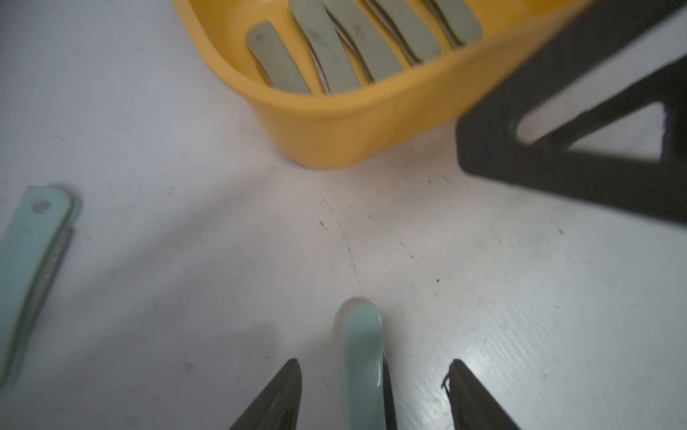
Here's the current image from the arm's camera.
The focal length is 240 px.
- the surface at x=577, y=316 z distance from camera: 142 mm
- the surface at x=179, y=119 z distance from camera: 153 mm
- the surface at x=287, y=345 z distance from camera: 125 mm
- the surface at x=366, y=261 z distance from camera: 140 mm
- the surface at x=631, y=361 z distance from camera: 138 mm
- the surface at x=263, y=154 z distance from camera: 152 mm
